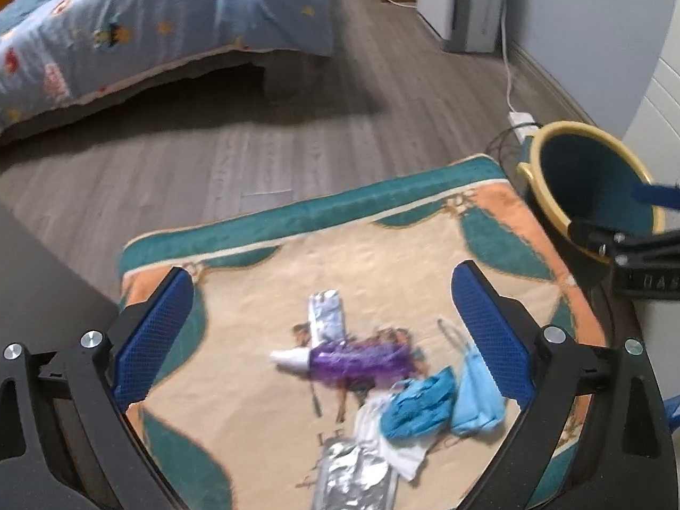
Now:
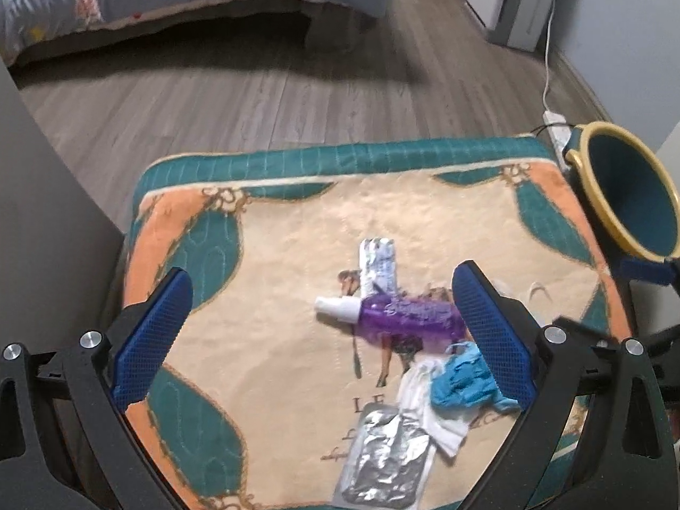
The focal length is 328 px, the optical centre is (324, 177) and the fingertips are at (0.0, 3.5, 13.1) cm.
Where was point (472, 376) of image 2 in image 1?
[417, 409]
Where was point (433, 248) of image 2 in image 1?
[378, 292]
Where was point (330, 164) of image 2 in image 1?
[276, 227]
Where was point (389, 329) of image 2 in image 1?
[339, 373]
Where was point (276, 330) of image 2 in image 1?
[245, 381]
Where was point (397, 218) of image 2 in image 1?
[342, 269]
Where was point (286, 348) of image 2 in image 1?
[255, 396]
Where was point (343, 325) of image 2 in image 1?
[300, 373]
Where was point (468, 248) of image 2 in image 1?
[415, 287]
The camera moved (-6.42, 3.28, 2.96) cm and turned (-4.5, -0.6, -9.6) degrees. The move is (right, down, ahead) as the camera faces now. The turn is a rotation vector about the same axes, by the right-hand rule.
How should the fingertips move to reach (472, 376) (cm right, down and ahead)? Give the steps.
Match in image 1: (417, 409)
Lens distortion: too large to triangulate
Depth by eye ≈ 19.3 cm
Right of the camera ≈ 11.0 cm
Down from the camera ≈ 14.8 cm
From the fingertips = (right, down, depth) - fingertips = (11.0, 14.8, 19.3) - (0.0, 3.5, 13.1) = (11.0, 11.3, 6.2) cm
Between the fingers? no
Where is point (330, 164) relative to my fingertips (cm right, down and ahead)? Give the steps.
Match in image 1: (276, 227)
Lens distortion: small
Corrected for the turn = (276, 227) rotated by (4.5, 0.6, 9.6) degrees = (274, 193)
Disparity in x = 274 - 330 = -56 px
Pixels from centre = 274 - 324 = -50 px
Depth = (focal length × move right - pixels from centre × move ahead) / disparity = (328 × (-6.42) - (-50) × 2.96) / (-56) = (-2105.76 - (-148)) / (-56) = -1957.76 / (-56) = 35.0 cm
Right of the camera = (x - centre x) × depth / focal length = (330 - 324) × 35.0 / 328 = 0.6 cm
Down from the camera = (y - centre y) × depth / focal length = (164 - 177) × 35.0 / 328 = -1.4 cm
From the fingertips = (right, down, depth) - fingertips = (0.6, -1.4, 35.0) - (0.0, 3.5, 13.1) = (0.6, -4.9, 21.9) cm
Between the fingers? no
